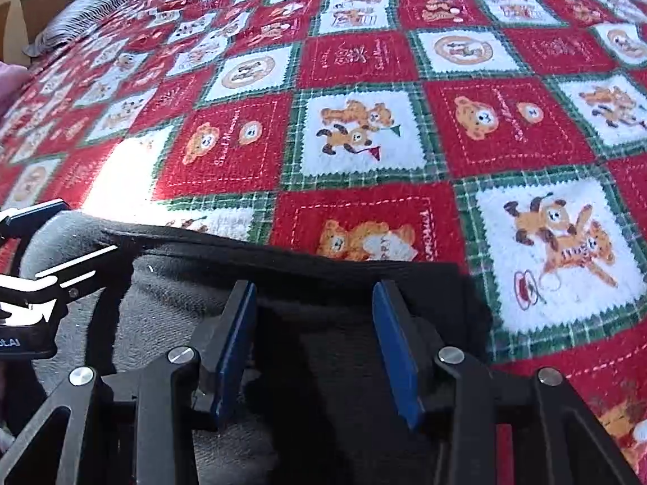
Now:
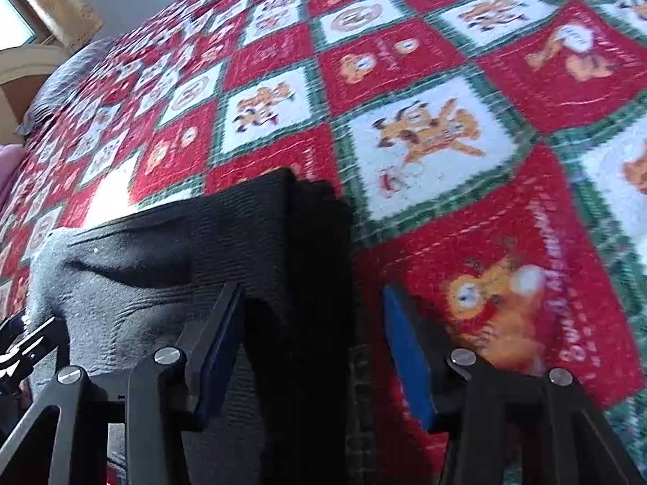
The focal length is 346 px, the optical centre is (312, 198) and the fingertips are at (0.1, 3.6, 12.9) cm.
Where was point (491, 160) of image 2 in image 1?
[623, 294]
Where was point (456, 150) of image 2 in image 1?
[593, 273]
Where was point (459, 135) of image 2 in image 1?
[595, 254]
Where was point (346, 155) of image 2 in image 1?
[475, 237]
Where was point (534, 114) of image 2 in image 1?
out of view
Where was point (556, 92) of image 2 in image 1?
out of view
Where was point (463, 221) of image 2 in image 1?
[595, 357]
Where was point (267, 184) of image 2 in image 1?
[431, 275]
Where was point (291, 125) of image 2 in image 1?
[400, 169]
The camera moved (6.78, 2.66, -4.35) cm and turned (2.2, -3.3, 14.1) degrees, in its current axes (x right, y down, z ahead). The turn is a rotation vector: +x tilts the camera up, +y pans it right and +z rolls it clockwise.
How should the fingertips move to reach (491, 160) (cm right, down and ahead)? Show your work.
Same point in image 1: (623, 294)
Lens distortion: too large to triangulate
Depth ≈ 13.0 cm
Right of the camera ≈ 7.5 cm
Down from the camera ≈ -1.6 cm
Offset = (right, down, depth) - fingertips = (7.5, -1.6, 13.0) - (0.1, 3.6, 12.9) = (7.4, -5.2, 0.1) cm
Between the fingers? no
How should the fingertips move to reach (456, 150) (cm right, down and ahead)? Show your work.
Same point in image 1: (593, 273)
Lens distortion: too large to triangulate
Depth ≈ 14.5 cm
Right of the camera ≈ 6.5 cm
Down from the camera ≈ -2.2 cm
Offset = (right, down, depth) - fingertips = (6.5, -2.2, 14.5) - (0.1, 3.6, 12.9) = (6.4, -5.8, 1.6) cm
Between the fingers? no
